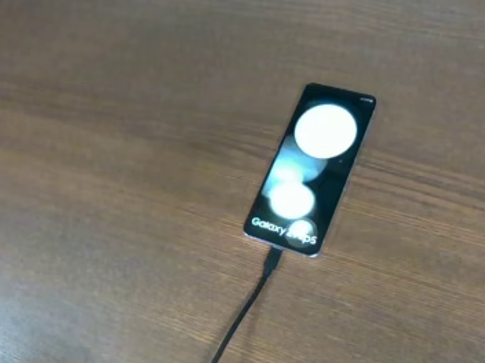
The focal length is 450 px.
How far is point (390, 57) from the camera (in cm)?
43.8
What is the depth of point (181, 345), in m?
0.376
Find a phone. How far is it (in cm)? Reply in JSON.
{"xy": [288, 220], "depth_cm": 39.5}
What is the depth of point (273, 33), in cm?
47.6
